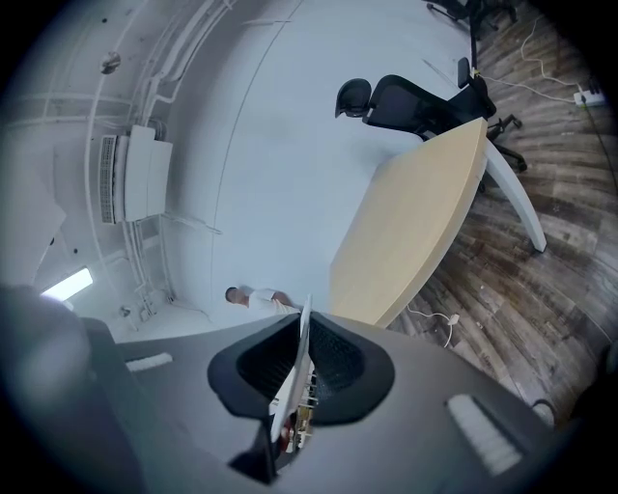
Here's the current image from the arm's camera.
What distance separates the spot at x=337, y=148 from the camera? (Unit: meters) 1.095 m.
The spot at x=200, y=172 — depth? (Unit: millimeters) Close to 1376 mm.
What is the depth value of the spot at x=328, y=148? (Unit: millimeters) I'd say 1108 mm.
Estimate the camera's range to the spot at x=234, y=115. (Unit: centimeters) It's 111.4 cm away.
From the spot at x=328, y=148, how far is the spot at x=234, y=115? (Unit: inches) Roughly 41.8 in in a straight line.
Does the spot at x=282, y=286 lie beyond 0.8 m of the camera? yes
